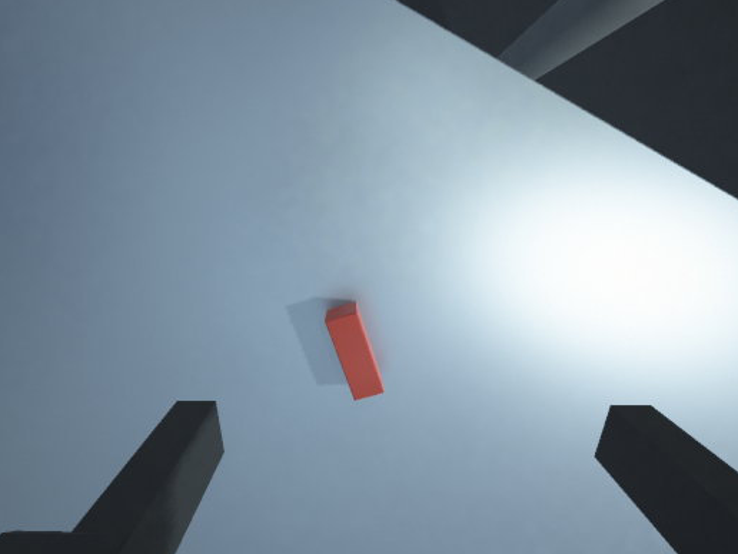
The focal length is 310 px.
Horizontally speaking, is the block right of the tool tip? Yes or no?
No.
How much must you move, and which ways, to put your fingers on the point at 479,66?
8.3 centimetres to the right, 15.1 centimetres up, 21.8 centimetres forward.
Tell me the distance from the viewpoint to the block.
About 28.3 centimetres.
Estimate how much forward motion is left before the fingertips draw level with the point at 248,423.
About 20.2 centimetres.
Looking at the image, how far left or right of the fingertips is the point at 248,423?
13.3 centimetres to the left.
